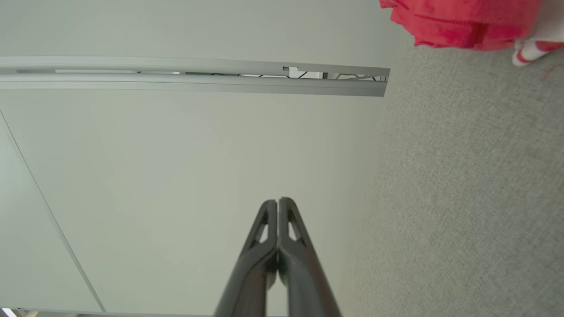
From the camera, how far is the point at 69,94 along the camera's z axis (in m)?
0.662

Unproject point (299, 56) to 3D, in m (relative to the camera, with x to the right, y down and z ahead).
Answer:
(0.040, -0.237, 0.652)

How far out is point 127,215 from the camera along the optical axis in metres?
0.814

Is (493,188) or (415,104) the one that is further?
(415,104)

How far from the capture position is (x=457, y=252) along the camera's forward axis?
193mm

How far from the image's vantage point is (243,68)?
663 millimetres

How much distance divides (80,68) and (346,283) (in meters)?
0.775

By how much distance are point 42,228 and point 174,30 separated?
0.747m

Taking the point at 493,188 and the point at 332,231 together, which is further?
the point at 332,231

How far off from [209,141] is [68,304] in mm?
907

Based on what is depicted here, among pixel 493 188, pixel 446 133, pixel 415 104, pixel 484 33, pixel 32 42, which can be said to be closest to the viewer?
pixel 484 33

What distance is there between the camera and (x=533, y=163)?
0.143m

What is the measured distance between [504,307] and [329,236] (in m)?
0.752

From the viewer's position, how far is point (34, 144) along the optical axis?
2.314 ft

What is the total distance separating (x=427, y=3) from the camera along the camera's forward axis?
0.145 m

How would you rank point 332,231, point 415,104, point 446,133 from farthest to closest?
point 332,231 > point 415,104 > point 446,133

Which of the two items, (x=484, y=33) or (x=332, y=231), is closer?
(x=484, y=33)

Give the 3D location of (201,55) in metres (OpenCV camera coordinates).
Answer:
(-0.190, -0.242, 0.649)

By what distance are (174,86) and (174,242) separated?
1.657 ft

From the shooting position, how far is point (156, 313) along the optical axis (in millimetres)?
1009

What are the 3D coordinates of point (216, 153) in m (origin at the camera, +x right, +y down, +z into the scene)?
(-0.183, -0.015, 0.746)

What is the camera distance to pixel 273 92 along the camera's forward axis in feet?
2.254

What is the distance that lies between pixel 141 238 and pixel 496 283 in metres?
0.932
